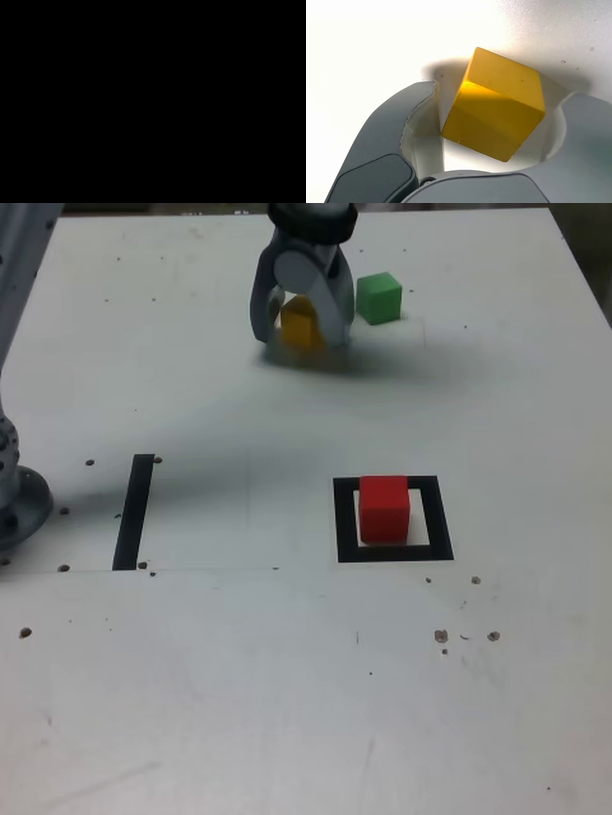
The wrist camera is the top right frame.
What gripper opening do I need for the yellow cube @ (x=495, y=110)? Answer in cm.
3.9 cm
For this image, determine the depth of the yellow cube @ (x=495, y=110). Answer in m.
0.101 m
